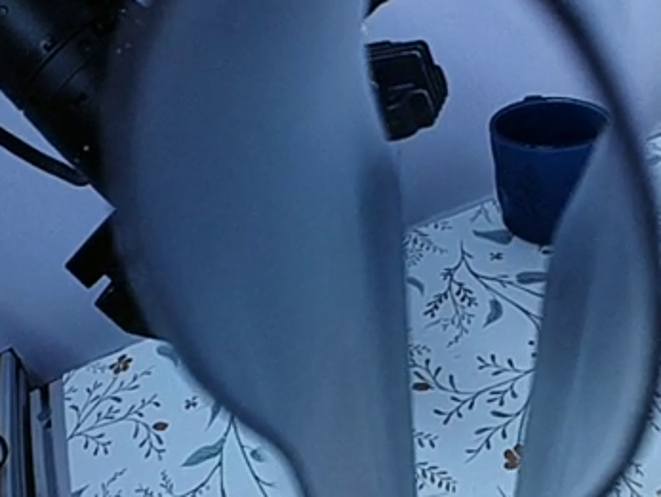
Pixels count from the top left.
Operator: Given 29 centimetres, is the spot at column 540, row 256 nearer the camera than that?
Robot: no
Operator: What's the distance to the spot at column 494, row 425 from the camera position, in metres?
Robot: 0.341 metres
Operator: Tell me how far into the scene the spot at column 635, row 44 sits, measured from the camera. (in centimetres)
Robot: 60.1 centimetres
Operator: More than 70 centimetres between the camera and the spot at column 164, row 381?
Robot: no
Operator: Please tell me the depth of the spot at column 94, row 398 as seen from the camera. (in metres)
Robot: 0.436 metres
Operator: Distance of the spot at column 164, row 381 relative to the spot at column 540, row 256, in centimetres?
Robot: 28.1 centimetres
